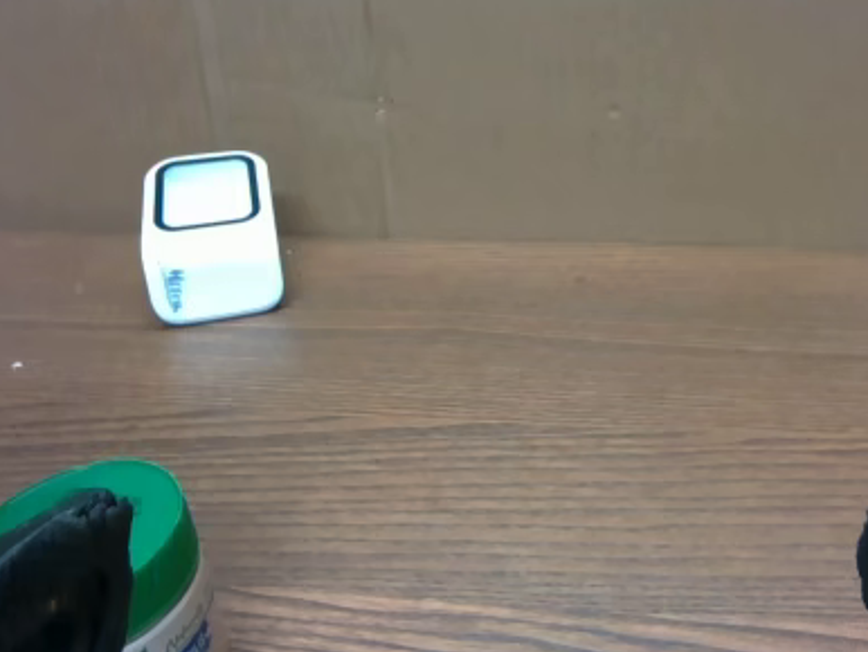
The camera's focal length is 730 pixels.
L/R offset from the jaws to the jar at pixel (163, 563) = Left by 11 centimeters.
Up/down to aim the gripper at the jar at pixel (163, 563) (camera frame) = Down.
the jar at pixel (163, 563) approach depth from the fingertips = 9 centimeters.
